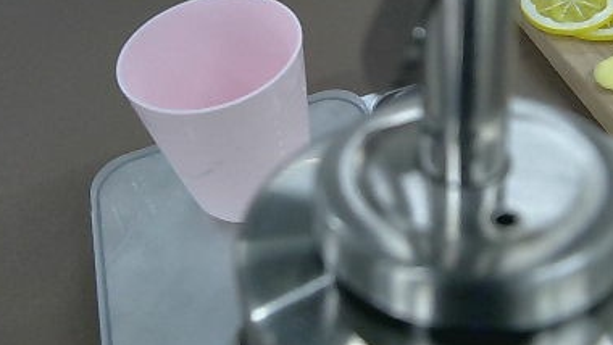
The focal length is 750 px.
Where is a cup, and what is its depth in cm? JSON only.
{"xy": [212, 78], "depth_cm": 35.0}
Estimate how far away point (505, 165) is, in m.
0.122
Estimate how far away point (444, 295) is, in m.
0.110
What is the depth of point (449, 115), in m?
0.114
